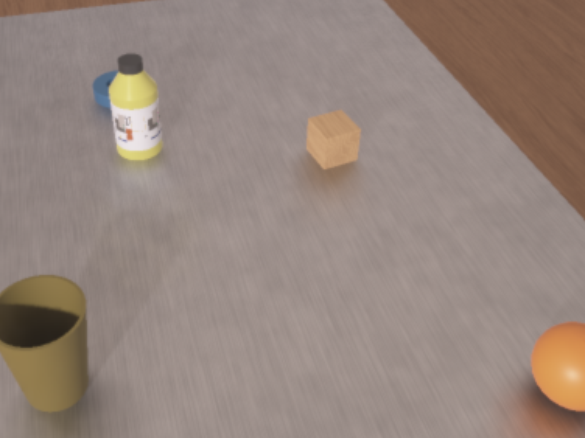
Depth to the surface at (44, 260), please.
77.7 cm.
Is the block at (333, 139) less than 200 cm away from where the picture was taken?
Yep.
Which one is less deep in the scene, the bottle at (136, 109) or the cup at (39, 323)?
The cup.
What is the distance between the camera and the surface at (344, 75)?
108.2 cm.
What depth does the camera see the surface at (551, 331) at?
66.2 cm.
